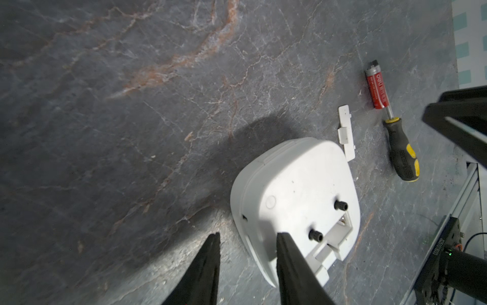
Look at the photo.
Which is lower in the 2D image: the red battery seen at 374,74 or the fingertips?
In the 2D image, the fingertips appear lower than the red battery seen at 374,74.
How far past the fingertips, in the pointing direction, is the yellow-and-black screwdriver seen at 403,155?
13 cm ahead.
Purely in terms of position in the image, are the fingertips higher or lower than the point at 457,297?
The fingertips are higher in the image.
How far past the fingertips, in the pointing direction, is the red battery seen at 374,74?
15 cm ahead.
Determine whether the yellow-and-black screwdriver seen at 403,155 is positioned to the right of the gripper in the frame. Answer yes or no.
yes
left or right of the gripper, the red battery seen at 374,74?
Right, no doubt.
